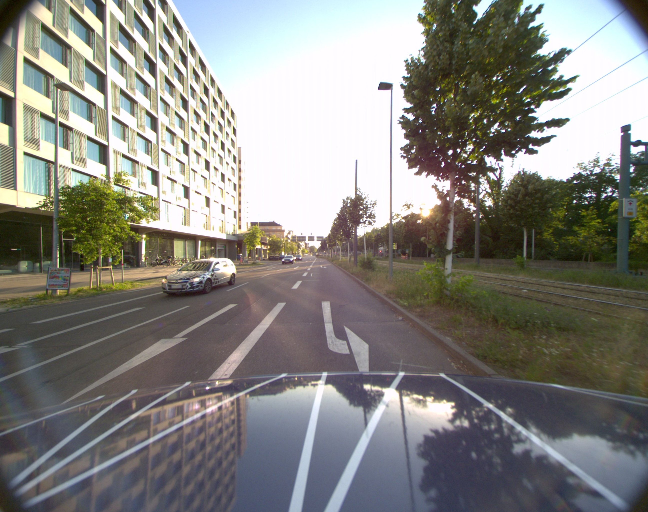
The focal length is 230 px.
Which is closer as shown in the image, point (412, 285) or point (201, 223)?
point (412, 285)

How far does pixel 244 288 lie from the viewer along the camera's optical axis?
1171 centimetres

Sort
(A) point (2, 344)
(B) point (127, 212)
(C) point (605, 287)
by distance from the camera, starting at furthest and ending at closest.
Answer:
(B) point (127, 212) > (C) point (605, 287) > (A) point (2, 344)

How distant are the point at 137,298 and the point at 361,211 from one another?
41.8ft

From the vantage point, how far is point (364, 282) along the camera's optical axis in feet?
37.7

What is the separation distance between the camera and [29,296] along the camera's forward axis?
961 cm

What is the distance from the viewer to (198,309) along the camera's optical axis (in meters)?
7.36

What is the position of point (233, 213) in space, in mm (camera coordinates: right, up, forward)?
(-18227, 8906, 45392)

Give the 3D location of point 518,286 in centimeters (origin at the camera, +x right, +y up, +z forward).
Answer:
(847, -121, 999)

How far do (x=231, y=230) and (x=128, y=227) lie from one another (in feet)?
109

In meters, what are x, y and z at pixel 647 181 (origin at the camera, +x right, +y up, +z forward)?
(52.02, 12.47, 36.72)

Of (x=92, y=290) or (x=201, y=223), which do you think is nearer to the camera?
(x=92, y=290)

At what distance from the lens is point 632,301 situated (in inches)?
274

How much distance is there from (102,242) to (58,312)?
3905mm

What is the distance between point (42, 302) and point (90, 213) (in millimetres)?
4098

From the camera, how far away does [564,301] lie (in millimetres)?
6899

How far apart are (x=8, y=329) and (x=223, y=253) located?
43.7 m

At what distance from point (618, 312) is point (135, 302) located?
1518cm

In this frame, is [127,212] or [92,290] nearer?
[92,290]

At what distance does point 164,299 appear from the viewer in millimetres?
9422

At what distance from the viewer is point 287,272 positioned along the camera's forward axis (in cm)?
2075

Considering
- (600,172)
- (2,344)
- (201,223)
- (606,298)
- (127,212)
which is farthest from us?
(600,172)

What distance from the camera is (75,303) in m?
9.02
